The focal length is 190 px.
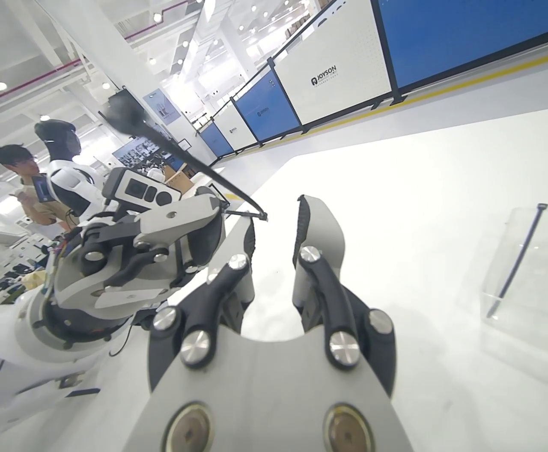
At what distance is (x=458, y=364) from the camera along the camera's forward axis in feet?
0.494

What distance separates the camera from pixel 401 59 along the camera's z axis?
189.7 centimetres

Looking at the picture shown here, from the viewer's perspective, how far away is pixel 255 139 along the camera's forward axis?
412.9cm

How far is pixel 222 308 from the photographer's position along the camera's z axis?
7.2 cm

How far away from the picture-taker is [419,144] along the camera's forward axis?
0.374 m

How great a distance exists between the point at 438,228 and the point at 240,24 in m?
6.406

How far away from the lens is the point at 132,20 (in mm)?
3603

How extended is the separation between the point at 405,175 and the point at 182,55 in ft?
21.134

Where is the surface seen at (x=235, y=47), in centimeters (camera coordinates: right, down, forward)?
(-133.5, -413.8, 479.4)

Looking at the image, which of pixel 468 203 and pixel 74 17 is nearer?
pixel 468 203

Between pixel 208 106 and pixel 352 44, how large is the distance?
435.7 cm

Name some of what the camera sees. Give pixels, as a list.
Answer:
- clear plastic holder (503, 248)
- plastic zip tie (202, 169)

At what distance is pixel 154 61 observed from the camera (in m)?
4.322

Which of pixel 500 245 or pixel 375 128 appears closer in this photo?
pixel 500 245

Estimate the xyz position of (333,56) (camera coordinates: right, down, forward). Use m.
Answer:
(0.535, -1.825, 2.240)

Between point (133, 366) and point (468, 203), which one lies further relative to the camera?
point (133, 366)

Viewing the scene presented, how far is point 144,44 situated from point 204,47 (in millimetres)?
1308

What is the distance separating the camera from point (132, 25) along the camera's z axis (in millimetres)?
3634
